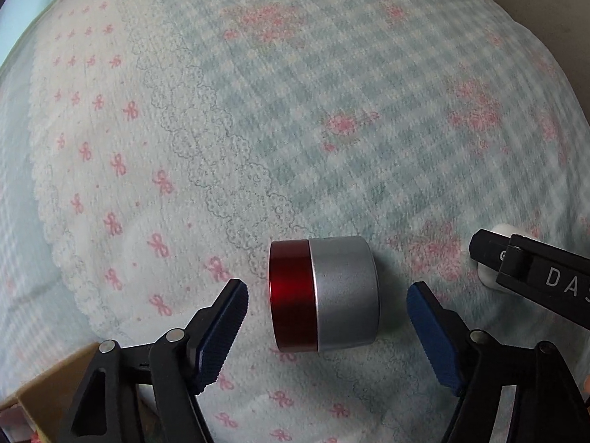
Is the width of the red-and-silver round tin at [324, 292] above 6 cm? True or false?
False.
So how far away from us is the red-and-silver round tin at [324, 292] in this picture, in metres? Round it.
0.09
